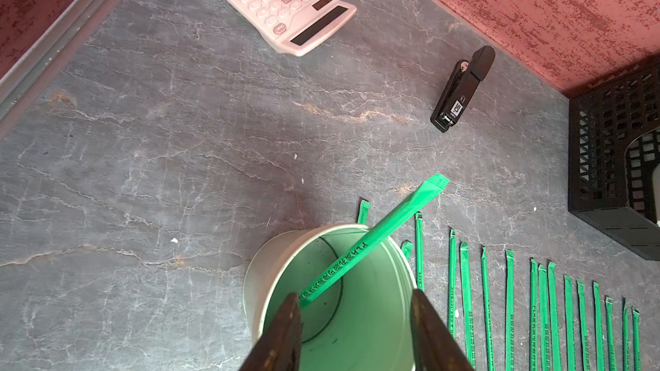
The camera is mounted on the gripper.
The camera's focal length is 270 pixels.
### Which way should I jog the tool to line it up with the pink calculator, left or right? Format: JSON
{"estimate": "left"}

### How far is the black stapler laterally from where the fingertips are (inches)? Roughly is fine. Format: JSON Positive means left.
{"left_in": -7}

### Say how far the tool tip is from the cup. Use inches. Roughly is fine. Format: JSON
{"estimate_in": 6}

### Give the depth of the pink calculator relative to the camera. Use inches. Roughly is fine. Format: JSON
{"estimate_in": 14}

